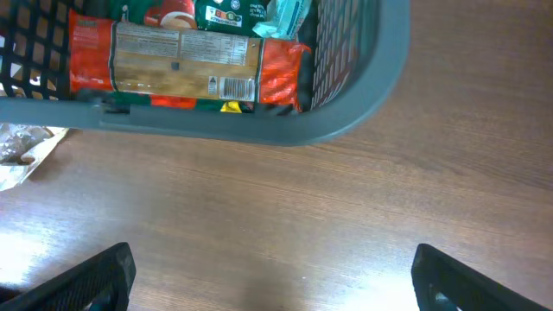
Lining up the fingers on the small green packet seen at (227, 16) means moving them 0.062 m left and 0.083 m up.
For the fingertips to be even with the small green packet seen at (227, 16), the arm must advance 0.328 m.
